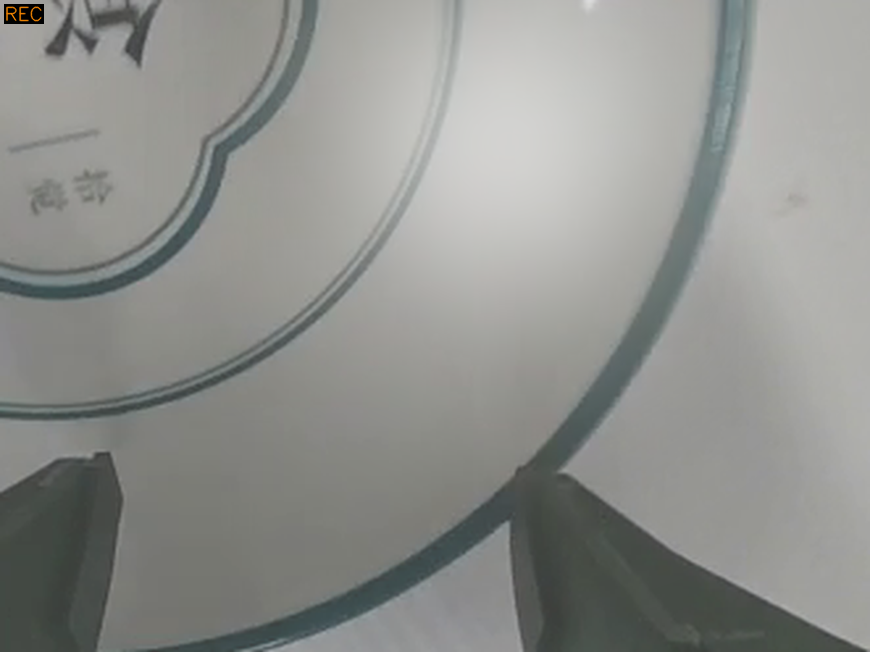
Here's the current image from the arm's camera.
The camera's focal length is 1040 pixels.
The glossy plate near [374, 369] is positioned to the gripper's right.
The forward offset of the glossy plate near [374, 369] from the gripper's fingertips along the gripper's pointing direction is 0.021 meters.
